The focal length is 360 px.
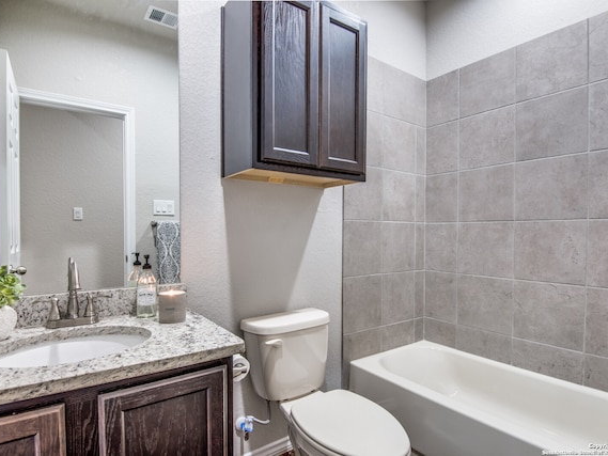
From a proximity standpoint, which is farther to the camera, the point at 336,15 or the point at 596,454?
the point at 336,15

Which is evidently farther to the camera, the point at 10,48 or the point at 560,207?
the point at 560,207

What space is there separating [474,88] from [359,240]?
1142 mm

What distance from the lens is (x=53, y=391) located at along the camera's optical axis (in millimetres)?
767

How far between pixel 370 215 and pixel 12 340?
171 cm

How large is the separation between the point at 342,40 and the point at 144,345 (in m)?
1.43

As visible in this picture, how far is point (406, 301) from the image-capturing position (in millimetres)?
2320

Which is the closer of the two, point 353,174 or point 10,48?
point 10,48

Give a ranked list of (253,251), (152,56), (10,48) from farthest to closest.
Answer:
(253,251)
(152,56)
(10,48)

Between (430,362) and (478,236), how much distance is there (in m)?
0.82

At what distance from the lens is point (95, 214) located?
129 centimetres

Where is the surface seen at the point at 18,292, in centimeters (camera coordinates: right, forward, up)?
(-84, 102, -19)

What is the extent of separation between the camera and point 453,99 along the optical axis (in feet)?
7.44

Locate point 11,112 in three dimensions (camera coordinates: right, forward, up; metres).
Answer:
(-0.97, 1.14, 0.38)

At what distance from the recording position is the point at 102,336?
1177 mm

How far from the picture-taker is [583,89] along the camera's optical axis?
173 centimetres

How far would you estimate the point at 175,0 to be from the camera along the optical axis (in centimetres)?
144

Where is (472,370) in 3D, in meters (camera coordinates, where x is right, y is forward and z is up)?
(0.97, 2.08, -0.82)

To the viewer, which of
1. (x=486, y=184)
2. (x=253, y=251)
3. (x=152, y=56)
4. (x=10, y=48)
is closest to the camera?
(x=10, y=48)

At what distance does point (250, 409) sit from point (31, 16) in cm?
178

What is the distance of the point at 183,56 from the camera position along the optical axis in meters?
1.46

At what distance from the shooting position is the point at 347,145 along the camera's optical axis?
159 cm

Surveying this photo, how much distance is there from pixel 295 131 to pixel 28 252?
105 cm
